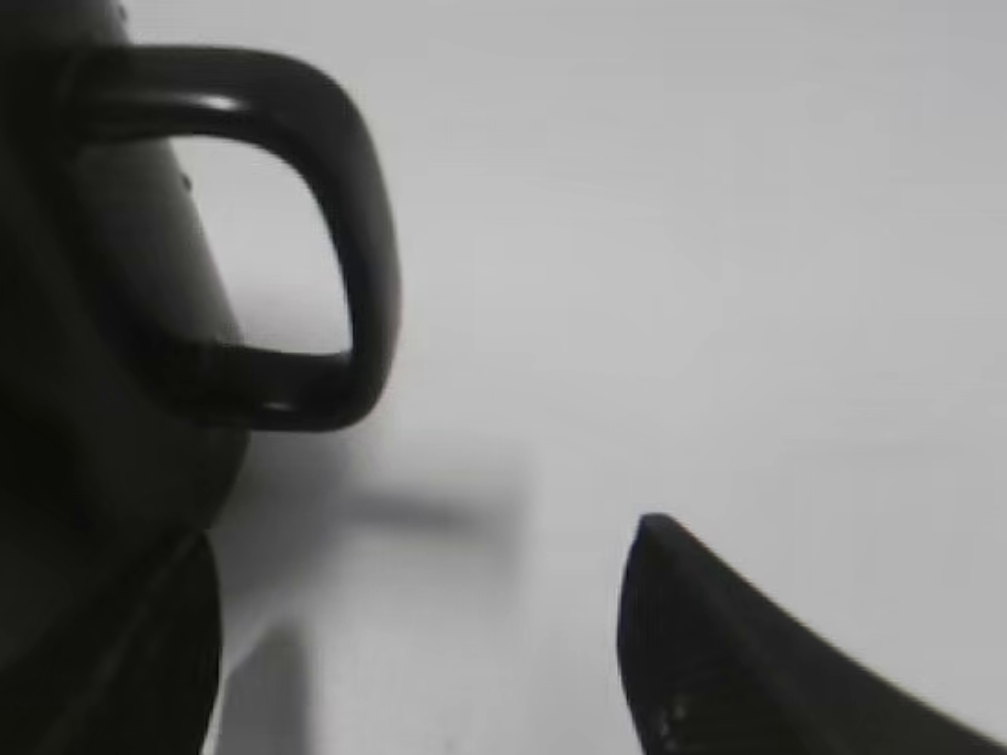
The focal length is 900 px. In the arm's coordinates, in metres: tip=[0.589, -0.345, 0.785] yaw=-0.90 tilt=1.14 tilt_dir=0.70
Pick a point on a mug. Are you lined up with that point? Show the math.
Mug: at (54, 386)
Where the gripper would land if it went straight down: (428, 647)
Gap right in the image ≈ -0.040 m
Gap up in the image ≈ 0.010 m
Image right, in the arm's axes = (cos(yaw), sin(yaw)) = (cos(-0.90), sin(-0.90)) = (0.622, -0.783)
Image up, in the arm's axes = (-sin(yaw), cos(yaw)) = (0.783, 0.622)
Move = gap right · image right + gap up · image up = -0.040 · (0.622, -0.783) + 0.010 · (0.783, 0.622) = (-0.017, 0.038) m
New position = tip + move = (0.589, -0.345) + (-0.017, 0.038) = (0.572, -0.307) m
Length of the move = √((-0.017)² + 0.038²) = 0.042 m
Lined up (within 0.02 m)? 0.042 ≥ 0.02, so no
